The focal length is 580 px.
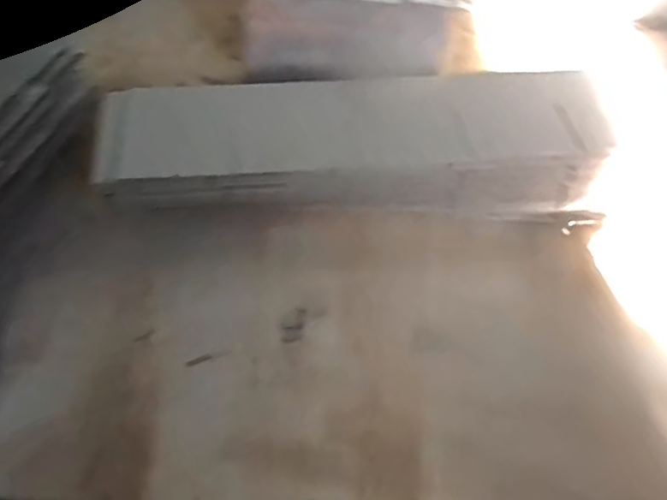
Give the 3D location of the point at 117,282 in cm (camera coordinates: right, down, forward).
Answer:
(-20.7, 3.2, 55.6)

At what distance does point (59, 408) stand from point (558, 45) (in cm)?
83.3

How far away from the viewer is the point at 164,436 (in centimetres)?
48.5

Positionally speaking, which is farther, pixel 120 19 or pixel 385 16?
pixel 120 19

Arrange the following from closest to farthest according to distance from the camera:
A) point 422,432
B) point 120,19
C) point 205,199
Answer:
point 422,432, point 205,199, point 120,19

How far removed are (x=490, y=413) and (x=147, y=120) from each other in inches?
16.46

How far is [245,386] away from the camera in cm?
51.3

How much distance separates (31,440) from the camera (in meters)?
0.463

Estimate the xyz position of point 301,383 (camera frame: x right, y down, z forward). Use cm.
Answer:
(-2.8, 11.9, 52.1)

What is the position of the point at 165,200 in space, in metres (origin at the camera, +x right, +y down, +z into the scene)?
(-0.157, -0.046, 0.542)

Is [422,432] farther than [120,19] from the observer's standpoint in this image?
No

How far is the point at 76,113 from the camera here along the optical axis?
61.1 centimetres

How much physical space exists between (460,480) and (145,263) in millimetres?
349

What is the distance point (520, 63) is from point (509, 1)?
10.1 centimetres

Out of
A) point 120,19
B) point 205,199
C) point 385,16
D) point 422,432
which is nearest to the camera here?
point 422,432

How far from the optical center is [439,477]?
0.478 metres

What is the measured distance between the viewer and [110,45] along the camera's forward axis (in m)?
0.770

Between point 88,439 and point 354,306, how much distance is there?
0.850 ft

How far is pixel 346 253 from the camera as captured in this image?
0.588m

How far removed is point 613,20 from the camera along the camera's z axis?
854mm

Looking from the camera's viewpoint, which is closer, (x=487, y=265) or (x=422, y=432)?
(x=422, y=432)

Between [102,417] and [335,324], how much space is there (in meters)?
0.219

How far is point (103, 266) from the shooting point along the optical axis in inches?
22.18
